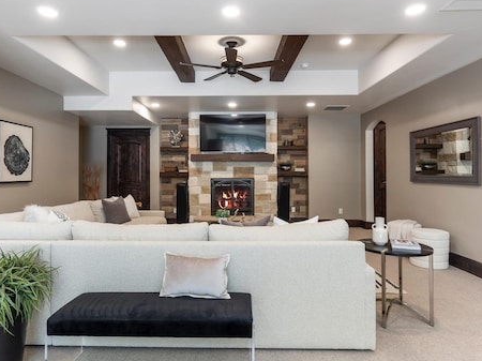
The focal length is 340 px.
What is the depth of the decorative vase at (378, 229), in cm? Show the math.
Edges: (380, 216), (379, 245)
Real span ≈ 24.3 cm
Span in pixels = √((380 - 379)² + (245 - 216)²) = 29 px
Distance = focal length · real span / span in pixels = 340 · 24.3 / 29 = 284.9 cm
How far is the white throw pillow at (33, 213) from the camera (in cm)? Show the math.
Edges: (22, 212), (48, 212)
Real span ≈ 23.7 cm
Span in pixels = 48 - 22 = 26 px
Distance = focal length · real span / span in pixels = 340 · 23.7 / 26 = 309.9 cm
